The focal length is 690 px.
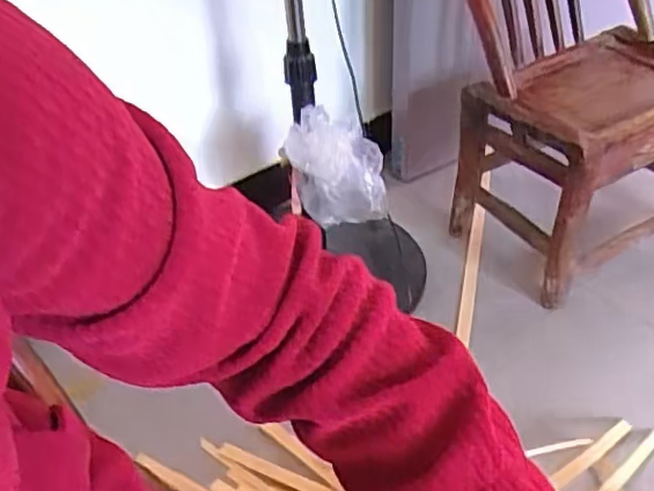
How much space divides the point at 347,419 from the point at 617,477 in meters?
0.619

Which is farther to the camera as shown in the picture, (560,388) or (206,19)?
(206,19)

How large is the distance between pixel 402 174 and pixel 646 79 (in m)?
0.506

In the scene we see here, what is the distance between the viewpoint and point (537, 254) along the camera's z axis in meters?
1.228

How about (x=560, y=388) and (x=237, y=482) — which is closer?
(x=237, y=482)

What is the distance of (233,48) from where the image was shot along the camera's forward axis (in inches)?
46.61

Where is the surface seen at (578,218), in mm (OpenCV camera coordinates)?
(383, -41, 1047)

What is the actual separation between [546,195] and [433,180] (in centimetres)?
23.1

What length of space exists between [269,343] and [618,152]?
2.722 ft

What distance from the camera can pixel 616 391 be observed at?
99.0cm

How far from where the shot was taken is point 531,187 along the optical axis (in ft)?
4.587

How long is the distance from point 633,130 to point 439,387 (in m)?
0.799

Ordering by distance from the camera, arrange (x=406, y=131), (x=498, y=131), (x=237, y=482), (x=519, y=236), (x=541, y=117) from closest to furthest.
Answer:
(x=237, y=482)
(x=541, y=117)
(x=498, y=131)
(x=519, y=236)
(x=406, y=131)

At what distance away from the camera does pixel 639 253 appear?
1.216 meters

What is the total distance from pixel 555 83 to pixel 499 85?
0.117m

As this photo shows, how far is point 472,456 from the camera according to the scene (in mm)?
308

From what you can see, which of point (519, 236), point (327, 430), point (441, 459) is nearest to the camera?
point (441, 459)

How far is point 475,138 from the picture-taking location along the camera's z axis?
118.7cm

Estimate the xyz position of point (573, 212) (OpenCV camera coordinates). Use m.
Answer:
(0.374, -0.050, 1.044)

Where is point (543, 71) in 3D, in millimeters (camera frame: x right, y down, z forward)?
(372, -298, 1185)

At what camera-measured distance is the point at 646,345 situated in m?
1.034

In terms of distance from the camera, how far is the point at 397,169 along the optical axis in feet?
4.816

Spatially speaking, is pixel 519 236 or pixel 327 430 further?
pixel 519 236
